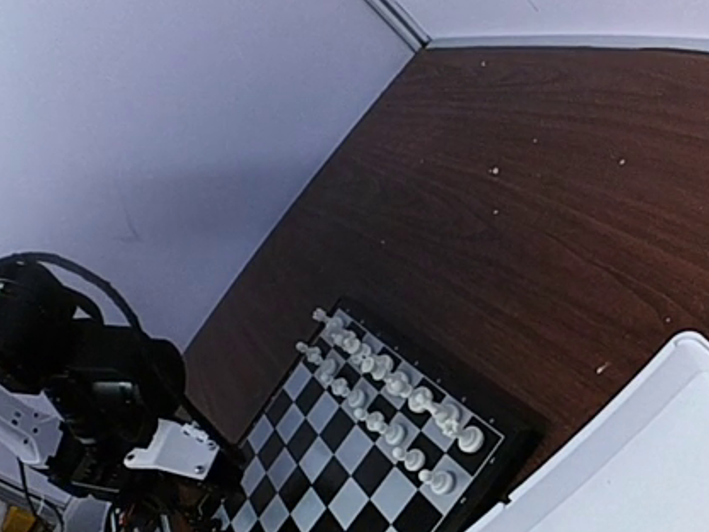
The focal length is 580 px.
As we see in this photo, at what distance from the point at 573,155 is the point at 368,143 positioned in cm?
36.1

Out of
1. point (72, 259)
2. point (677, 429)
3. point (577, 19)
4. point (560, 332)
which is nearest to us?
point (677, 429)

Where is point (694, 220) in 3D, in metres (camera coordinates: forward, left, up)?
(0.339, -0.227, 0.032)

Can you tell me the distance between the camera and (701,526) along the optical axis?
0.758 feet

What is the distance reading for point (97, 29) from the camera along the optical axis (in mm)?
705

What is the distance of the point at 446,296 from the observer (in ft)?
1.582

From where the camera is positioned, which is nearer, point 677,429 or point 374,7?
point 677,429

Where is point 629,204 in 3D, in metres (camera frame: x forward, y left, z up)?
(0.389, -0.201, 0.046)

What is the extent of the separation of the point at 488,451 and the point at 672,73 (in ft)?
1.155

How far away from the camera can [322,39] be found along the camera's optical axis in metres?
0.842

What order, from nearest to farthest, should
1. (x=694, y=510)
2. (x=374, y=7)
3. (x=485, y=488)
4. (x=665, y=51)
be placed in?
(x=694, y=510), (x=485, y=488), (x=665, y=51), (x=374, y=7)

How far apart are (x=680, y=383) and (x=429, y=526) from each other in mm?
180

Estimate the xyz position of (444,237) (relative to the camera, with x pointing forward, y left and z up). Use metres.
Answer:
(0.533, -0.084, 0.027)

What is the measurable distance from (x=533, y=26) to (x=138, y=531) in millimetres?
788

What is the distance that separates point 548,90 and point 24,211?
70.0 cm

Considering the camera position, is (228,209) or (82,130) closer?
(82,130)

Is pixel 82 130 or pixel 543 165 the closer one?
pixel 543 165

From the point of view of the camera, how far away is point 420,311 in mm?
497

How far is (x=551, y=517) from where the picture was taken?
0.298 m

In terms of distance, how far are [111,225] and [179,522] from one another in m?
0.428

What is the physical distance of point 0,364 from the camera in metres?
0.343

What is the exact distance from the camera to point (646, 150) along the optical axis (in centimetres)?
40.3

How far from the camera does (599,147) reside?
44.6cm
